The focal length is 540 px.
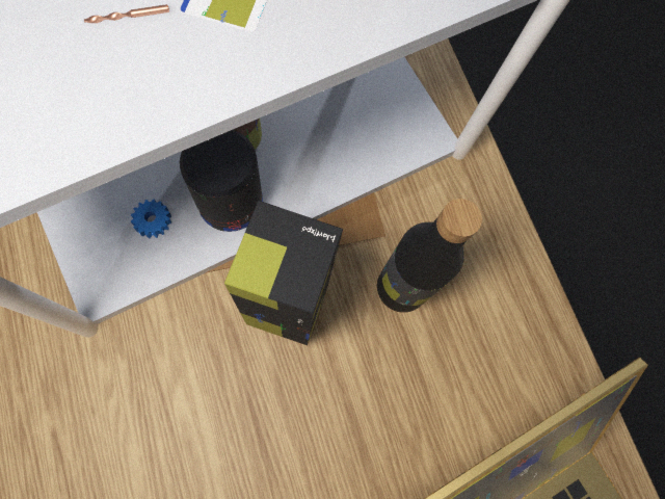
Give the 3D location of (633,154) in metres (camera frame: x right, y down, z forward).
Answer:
(0.944, -0.298, 1.689)

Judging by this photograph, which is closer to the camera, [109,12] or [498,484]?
[109,12]

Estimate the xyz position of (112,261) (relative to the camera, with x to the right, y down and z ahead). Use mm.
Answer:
(-242, 13, 592)

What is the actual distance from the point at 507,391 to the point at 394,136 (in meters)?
0.324

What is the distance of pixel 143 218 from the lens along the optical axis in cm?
59.5

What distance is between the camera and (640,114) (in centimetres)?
173.4

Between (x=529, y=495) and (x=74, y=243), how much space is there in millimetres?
554

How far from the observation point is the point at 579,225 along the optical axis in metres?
1.606

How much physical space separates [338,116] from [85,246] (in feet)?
1.081

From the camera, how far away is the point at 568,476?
56.2 cm

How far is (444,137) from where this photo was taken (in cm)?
66.5

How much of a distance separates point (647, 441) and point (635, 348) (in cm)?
24.4

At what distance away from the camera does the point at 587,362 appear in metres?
0.611

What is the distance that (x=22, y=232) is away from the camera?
2.001ft

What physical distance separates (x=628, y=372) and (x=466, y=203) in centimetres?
18.4

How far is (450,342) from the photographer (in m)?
0.607

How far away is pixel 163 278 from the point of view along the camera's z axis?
23.24 inches

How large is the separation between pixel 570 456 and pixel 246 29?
0.482 m

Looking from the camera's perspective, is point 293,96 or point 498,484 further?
point 498,484

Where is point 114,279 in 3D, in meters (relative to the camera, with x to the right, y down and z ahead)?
(-0.237, 0.032, 0.586)
